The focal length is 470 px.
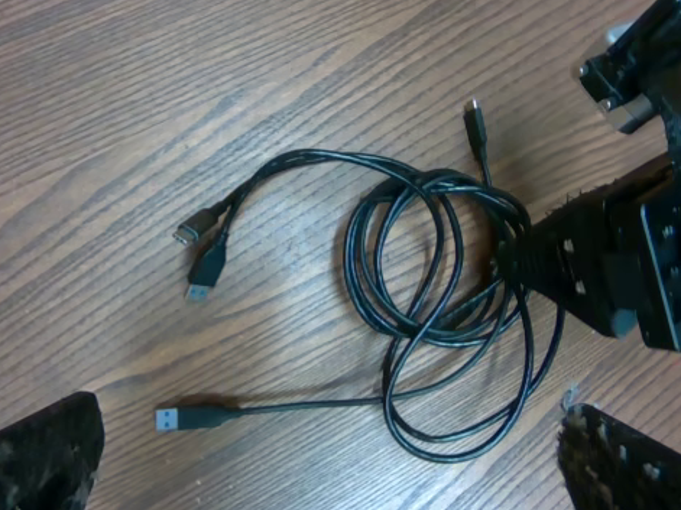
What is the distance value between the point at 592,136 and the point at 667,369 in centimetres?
18.2

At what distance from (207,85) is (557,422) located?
1.078 feet

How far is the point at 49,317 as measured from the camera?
0.27 meters

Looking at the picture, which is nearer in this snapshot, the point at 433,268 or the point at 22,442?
the point at 22,442

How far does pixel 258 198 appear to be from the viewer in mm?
298

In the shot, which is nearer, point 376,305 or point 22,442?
point 22,442

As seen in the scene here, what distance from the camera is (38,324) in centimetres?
27.2

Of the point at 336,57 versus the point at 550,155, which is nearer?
the point at 336,57

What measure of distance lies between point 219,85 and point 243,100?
0.058 feet

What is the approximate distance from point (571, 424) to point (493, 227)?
24.1 cm

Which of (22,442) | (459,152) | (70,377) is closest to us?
(22,442)

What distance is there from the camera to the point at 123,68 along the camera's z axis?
288 millimetres

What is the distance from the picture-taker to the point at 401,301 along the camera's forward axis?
31.3 cm

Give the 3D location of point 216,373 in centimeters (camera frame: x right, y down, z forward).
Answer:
(-7.7, 7.3, 28.9)

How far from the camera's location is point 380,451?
0.31 m

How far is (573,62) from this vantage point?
34.4cm

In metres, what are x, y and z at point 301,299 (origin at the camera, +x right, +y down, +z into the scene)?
(-0.025, 0.029, 0.301)

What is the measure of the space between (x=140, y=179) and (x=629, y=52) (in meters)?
0.26

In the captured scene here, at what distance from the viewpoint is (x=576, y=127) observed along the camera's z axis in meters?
0.34

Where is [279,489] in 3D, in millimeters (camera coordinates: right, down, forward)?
(-38, 147, 293)

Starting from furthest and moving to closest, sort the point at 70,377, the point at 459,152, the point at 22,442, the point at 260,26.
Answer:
the point at 459,152 → the point at 260,26 → the point at 70,377 → the point at 22,442

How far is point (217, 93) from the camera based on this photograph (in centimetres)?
29.7

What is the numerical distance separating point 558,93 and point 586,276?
0.19 meters
